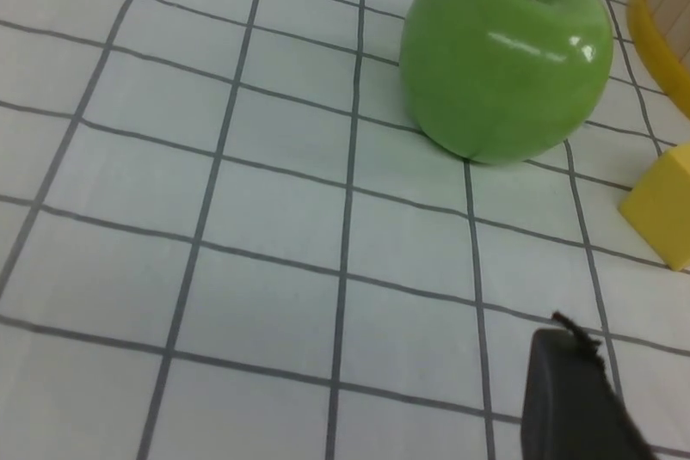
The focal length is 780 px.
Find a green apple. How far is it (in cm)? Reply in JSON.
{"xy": [505, 41], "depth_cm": 26.3}
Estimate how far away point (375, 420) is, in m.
0.219
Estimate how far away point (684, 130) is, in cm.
37.5
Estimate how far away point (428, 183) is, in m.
0.293
